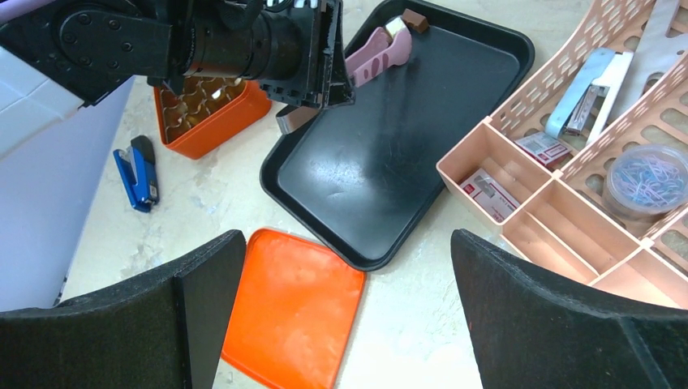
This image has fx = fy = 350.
- Camera-to-pixel (336, 349) range? Answer in centimetres.
= 42.2
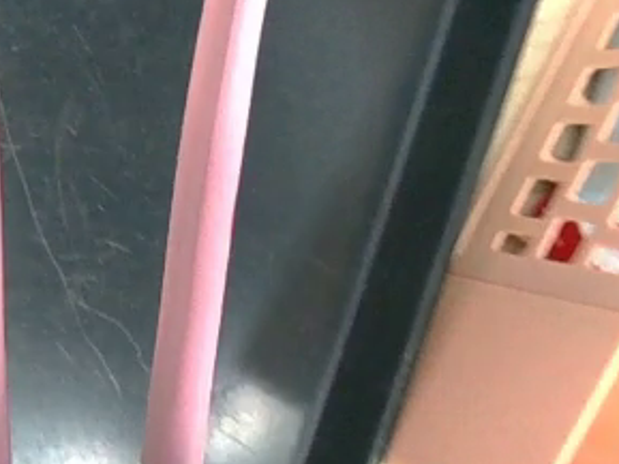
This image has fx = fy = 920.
- Camera-to-pixel (264, 338) range? Answer in centimetres.
= 31.2
